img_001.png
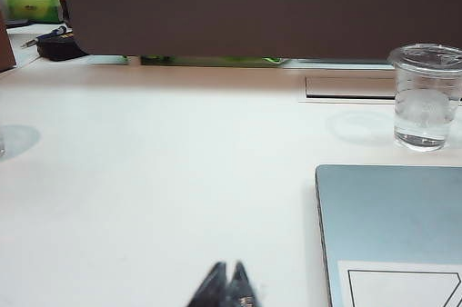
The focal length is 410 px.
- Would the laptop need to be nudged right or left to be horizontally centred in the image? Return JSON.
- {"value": "left"}
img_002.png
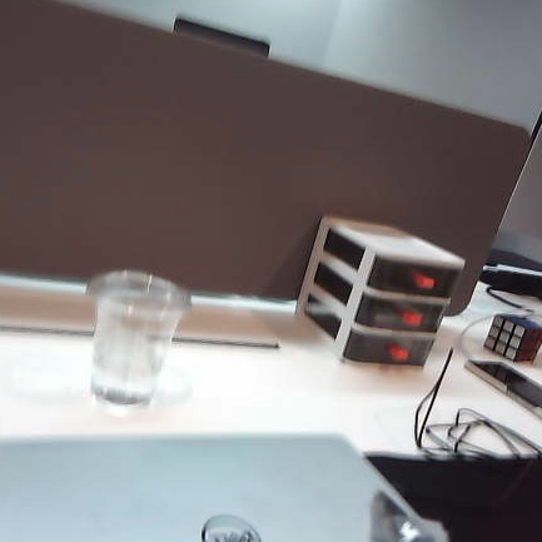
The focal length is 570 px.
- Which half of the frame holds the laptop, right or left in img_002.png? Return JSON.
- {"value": "left"}
